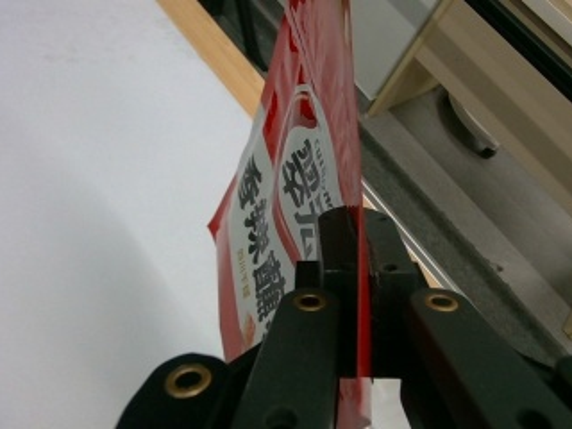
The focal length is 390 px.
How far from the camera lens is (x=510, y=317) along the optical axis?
131.6 centimetres

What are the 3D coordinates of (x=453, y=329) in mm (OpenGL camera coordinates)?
(27, -19, -61)

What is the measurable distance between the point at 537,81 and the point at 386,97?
580mm

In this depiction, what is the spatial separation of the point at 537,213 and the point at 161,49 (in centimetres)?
174.7

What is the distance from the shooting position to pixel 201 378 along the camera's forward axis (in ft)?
0.193

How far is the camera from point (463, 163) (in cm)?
168.2

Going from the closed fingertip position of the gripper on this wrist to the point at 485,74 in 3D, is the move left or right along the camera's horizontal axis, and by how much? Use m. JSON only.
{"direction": "right", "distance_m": 0.640}

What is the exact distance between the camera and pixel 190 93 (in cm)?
52.4

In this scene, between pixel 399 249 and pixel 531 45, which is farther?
pixel 531 45

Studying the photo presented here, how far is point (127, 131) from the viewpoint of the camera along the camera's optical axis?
462 millimetres

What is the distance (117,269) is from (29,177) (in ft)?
0.416

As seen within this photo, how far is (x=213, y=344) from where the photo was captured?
369mm

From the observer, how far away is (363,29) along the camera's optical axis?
57.11 inches

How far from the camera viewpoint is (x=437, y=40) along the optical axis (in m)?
1.299

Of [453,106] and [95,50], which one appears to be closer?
[95,50]

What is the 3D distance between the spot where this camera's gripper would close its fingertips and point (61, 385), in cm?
30.8

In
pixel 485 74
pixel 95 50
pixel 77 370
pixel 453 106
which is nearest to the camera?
pixel 77 370

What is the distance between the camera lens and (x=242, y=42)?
156.0 centimetres

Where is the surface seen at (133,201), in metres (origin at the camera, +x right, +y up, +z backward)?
(-0.158, 0.014, -0.419)

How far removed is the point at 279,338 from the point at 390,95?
165.3 centimetres

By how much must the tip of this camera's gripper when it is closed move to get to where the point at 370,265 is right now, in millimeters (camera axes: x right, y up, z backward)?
(0, -5, 29)

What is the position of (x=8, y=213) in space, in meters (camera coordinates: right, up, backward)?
(-0.252, 0.001, -0.373)

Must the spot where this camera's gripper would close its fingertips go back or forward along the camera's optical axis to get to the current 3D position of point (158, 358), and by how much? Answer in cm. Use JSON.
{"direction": "forward", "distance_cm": 23.8}

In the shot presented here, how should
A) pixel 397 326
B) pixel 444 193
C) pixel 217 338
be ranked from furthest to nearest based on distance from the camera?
pixel 444 193
pixel 217 338
pixel 397 326

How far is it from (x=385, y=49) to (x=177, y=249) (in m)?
1.313

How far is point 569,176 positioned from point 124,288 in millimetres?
1328
